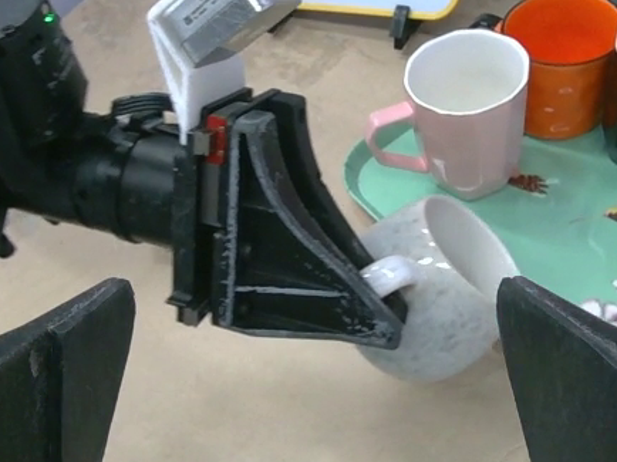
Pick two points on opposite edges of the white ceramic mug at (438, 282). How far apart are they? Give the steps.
Actual size ≈ 9.8 cm
Opposite edges: (436, 380), (441, 196)
Size in the image = √((441 - 436)² + (380 - 196)²) = 184 px
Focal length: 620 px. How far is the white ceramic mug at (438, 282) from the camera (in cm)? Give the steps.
Depth = focal length · actual size / size in the image = 620 · 9.8 / 184 = 33.0 cm
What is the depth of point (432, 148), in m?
0.44
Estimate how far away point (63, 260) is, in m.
0.56
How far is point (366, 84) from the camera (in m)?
0.60
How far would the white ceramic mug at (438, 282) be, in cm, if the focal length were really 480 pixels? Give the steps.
Depth = focal length · actual size / size in the image = 480 · 9.8 / 184 = 25.6 cm
